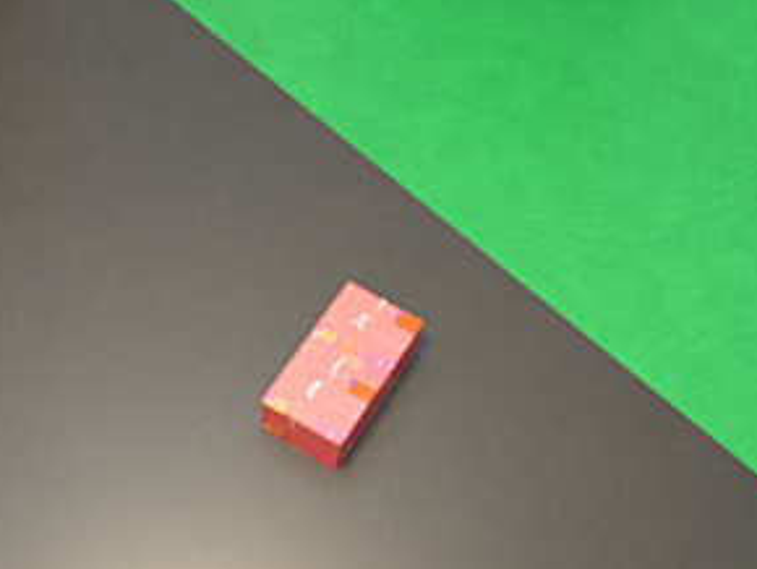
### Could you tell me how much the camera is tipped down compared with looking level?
Approximately 56°

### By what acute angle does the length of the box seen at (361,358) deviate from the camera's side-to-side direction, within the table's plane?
Approximately 60°

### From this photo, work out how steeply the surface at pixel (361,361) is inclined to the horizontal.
Approximately 0°

